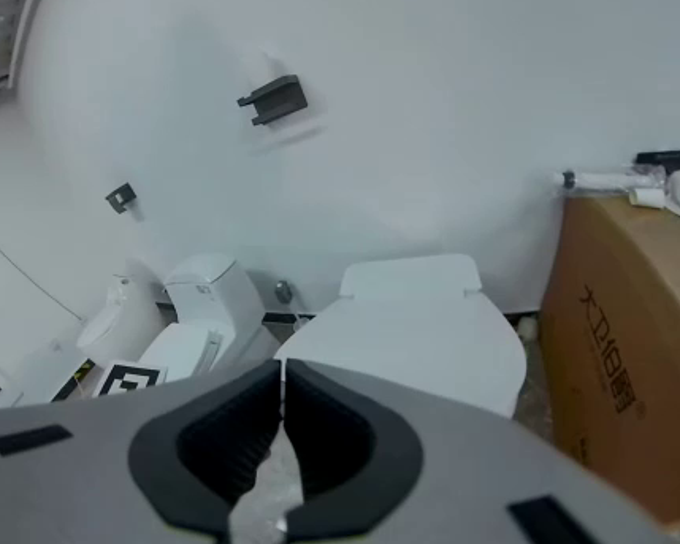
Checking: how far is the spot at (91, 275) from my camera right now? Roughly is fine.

The spot at (91, 275) sits about 1.43 metres away.

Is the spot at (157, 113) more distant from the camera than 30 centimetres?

Yes

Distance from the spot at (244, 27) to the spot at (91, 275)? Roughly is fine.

Looks like 2.33 metres.

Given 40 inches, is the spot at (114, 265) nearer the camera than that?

No

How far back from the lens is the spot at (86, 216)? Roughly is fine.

1.27 metres from the camera.

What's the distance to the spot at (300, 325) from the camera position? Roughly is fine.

Maybe 1.23 metres.

